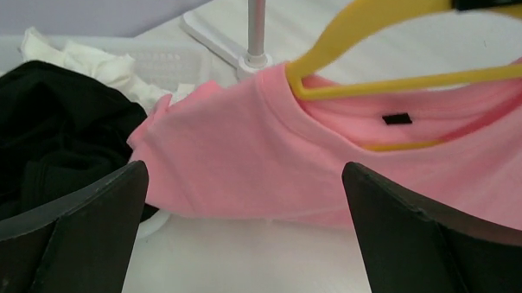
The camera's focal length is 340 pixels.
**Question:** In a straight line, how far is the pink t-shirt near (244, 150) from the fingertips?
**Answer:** 3.8 in.

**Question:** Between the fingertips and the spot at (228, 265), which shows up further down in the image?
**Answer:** The spot at (228, 265).

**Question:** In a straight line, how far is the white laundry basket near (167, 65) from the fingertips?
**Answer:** 13.9 in.

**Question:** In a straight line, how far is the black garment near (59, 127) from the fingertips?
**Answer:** 10.7 in.

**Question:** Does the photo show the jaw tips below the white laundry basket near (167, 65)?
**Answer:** Yes.

